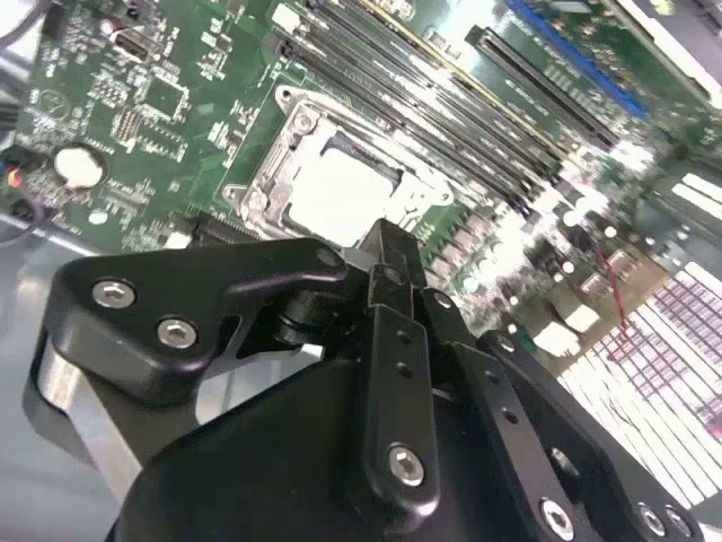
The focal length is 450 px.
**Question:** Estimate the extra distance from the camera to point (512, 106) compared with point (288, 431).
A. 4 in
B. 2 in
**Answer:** A

